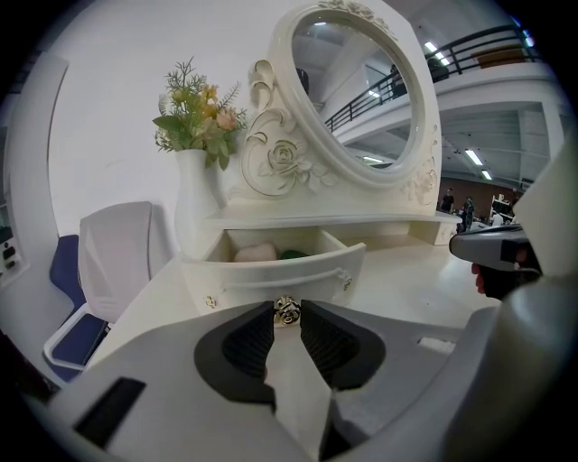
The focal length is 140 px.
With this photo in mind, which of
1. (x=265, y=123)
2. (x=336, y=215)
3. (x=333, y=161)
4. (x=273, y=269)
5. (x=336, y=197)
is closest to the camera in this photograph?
(x=273, y=269)

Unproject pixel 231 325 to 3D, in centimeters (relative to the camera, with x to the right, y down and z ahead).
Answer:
(-3.1, 5.3, 6.4)

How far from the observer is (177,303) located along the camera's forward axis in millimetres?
149

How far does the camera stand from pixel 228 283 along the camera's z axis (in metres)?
0.103

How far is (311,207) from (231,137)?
224 mm

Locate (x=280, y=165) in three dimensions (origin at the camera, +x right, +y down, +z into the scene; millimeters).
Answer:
(-14, -127, 246)

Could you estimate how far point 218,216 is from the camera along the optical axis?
0.184 metres

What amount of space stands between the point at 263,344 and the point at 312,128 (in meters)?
0.336

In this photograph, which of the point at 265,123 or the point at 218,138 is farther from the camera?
the point at 265,123

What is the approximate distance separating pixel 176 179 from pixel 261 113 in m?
0.232

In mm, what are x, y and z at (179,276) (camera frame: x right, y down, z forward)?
(-194, 81, 200)

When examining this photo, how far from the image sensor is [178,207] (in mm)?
209

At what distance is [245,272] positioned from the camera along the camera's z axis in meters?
0.103

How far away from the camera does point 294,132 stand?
0.241m

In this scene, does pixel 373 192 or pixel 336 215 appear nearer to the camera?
pixel 336 215

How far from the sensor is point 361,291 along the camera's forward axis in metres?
0.174

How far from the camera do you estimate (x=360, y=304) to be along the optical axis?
15.3 cm

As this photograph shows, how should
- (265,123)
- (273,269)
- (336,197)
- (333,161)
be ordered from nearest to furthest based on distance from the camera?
(273,269), (265,123), (333,161), (336,197)

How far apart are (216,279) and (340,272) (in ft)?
0.363

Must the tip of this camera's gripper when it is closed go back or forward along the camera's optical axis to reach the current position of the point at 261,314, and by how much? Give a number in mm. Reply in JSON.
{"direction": "back", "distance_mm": 27}

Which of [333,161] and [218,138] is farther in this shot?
[333,161]

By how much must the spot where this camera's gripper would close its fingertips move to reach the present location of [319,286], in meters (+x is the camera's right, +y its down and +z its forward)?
(0.021, -0.003, 0.008)

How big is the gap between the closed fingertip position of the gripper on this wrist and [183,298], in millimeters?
175

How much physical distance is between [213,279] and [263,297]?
4.5 cm

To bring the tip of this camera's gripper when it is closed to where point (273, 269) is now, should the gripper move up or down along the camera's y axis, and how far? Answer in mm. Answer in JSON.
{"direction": "up", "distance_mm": 23}

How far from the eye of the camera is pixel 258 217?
166 mm

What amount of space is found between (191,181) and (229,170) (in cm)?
10.3
